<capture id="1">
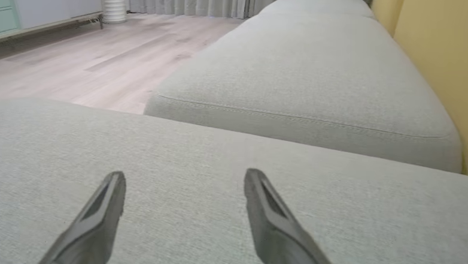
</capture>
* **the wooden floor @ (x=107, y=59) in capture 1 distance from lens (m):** 1.98
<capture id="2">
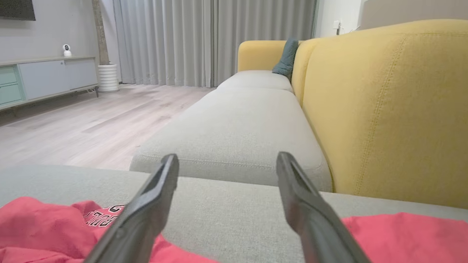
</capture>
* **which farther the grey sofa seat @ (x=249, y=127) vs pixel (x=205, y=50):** pixel (x=205, y=50)
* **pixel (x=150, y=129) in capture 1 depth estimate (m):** 0.37
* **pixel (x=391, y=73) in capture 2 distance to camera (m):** 0.48
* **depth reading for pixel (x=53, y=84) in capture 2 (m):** 2.37
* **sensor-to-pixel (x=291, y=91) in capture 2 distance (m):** 1.65
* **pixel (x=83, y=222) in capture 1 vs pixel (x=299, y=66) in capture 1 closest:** pixel (x=83, y=222) in capture 1
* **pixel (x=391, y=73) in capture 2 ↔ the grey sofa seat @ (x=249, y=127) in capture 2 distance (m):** 0.43
